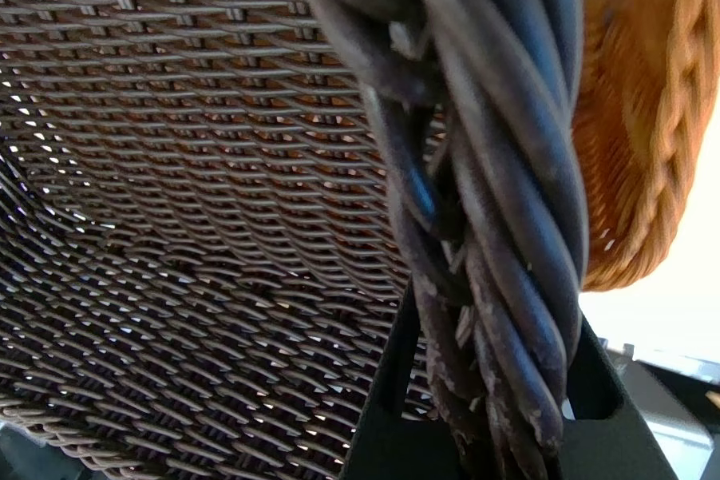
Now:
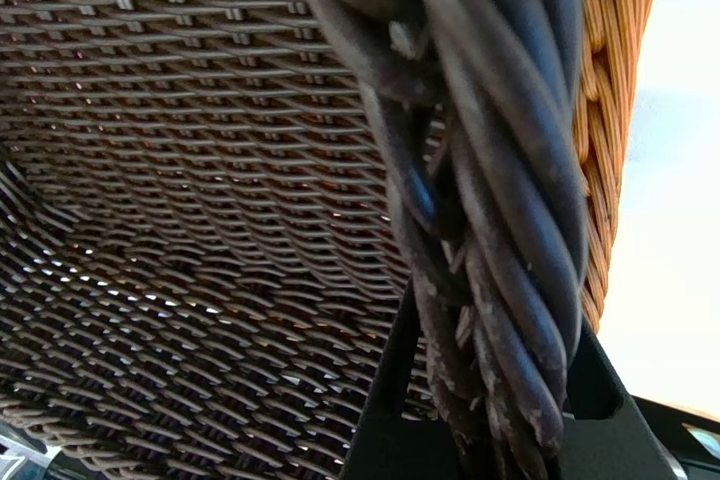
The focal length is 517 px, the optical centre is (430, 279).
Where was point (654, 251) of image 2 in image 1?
[701, 196]
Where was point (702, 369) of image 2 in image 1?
out of view
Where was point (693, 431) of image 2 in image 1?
[718, 400]
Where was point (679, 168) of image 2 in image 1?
out of view
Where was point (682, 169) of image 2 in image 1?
out of view
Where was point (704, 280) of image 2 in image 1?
out of view
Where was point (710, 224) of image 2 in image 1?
out of view
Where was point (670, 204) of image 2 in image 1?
out of view
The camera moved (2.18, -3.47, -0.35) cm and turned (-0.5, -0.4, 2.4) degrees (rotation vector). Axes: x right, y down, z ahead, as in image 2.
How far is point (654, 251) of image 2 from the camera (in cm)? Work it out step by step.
In image 1: (701, 196)
Lens distortion: small
Without the rotation = (701, 196) rotated by (0.5, 0.4, -2.4) degrees = (702, 180)
Parallax in y = 180 − 251 = -71 px
Pixels from centre = 180 − 279 = -99 px
Depth = (focal length × move down − pixels from centre × move ahead) / parallax = (517 × (-3.47) − (-99) × (-0.35)) / (-71) = (-1793.99 − 34.65) / (-71) = -1828.64 / (-71) = 25.8 cm
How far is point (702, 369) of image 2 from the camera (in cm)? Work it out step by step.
In image 1: out of view, so can't triangulate
Depth ≈ 28.6 cm
